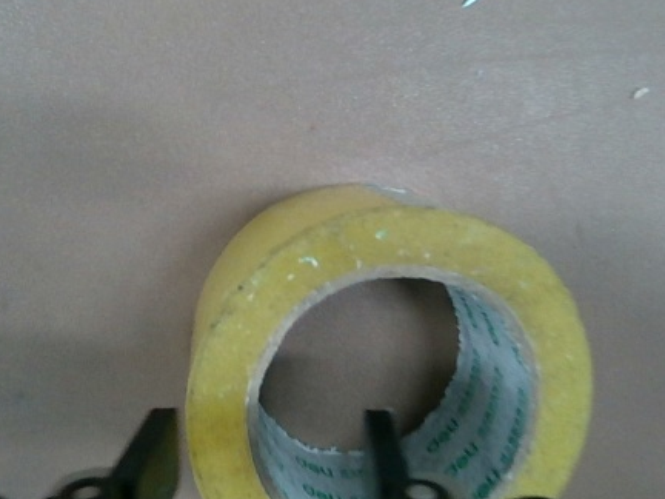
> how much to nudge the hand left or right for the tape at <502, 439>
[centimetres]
right by 6.7 centimetres
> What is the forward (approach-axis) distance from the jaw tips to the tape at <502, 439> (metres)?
0.008 metres
